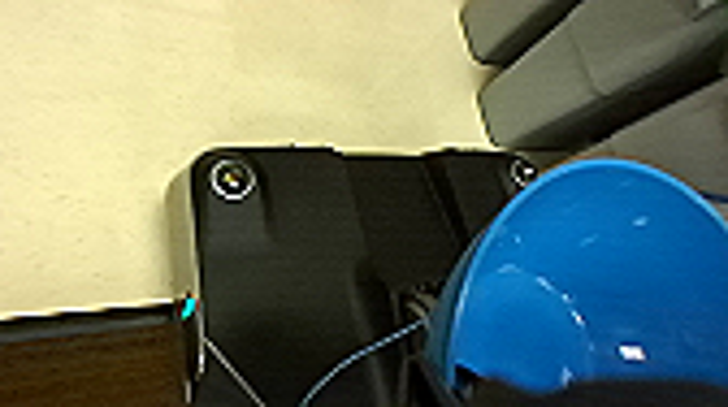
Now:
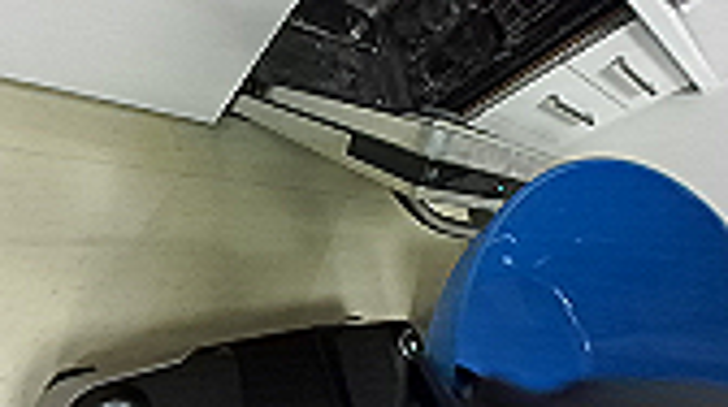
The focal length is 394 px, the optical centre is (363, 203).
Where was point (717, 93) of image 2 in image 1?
out of view
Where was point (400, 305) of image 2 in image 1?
hidden
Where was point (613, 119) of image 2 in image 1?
out of view
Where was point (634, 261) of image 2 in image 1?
out of view
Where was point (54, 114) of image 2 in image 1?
out of view
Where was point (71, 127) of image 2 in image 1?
out of view
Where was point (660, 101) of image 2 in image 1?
out of view
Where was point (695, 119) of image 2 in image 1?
out of view
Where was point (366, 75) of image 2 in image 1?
out of view
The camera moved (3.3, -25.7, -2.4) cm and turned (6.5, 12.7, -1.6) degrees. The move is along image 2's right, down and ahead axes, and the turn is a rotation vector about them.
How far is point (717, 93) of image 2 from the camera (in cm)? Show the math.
In image 1: out of view, so can't triangulate
Estimated depth ≈ 111.3 cm
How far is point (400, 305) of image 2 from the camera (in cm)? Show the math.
In image 1: hidden, so can't triangulate
Estimated depth ≈ 123.8 cm
